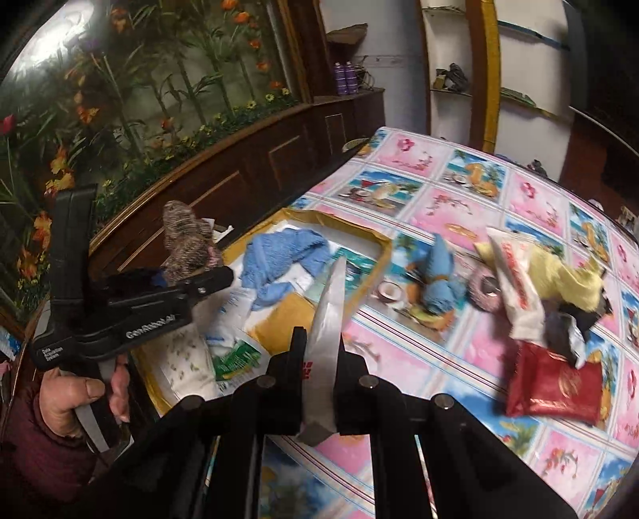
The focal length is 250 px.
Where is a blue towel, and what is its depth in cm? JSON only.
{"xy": [280, 252], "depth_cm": 28.5}
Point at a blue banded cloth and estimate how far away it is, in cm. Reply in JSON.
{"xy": [439, 280], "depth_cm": 23.1}
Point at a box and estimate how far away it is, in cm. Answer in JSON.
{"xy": [372, 240], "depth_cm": 28.5}
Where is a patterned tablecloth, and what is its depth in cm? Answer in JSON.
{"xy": [479, 192], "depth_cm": 35.9}
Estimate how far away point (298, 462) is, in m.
0.169
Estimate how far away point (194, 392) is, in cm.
20.2
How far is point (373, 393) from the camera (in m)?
0.073
